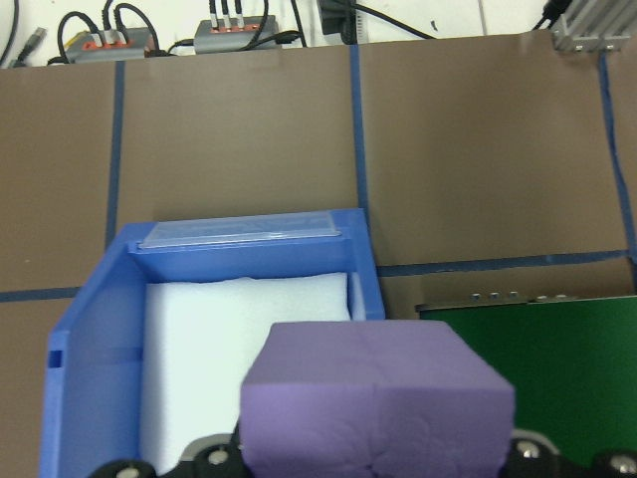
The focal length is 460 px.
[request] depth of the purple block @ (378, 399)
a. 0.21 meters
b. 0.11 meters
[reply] b
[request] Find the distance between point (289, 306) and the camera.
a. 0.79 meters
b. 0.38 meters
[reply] b
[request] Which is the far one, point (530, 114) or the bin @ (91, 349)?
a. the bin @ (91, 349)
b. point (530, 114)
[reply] b
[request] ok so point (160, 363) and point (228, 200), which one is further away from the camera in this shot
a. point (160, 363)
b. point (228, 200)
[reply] b
